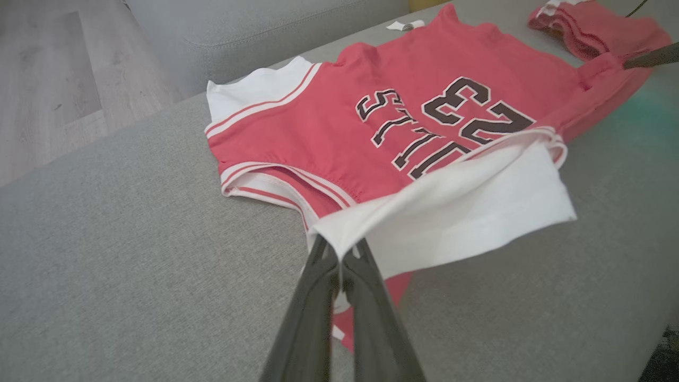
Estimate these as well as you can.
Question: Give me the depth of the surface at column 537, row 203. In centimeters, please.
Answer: 10.5 cm.

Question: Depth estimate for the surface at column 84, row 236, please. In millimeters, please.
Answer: 206 mm.

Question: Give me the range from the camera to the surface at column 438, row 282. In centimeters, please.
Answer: 18.1 cm.

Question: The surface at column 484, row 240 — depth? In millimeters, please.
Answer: 110 mm.

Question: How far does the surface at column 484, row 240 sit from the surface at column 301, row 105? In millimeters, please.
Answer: 225 mm.

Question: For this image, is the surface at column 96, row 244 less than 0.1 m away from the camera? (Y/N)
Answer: N.

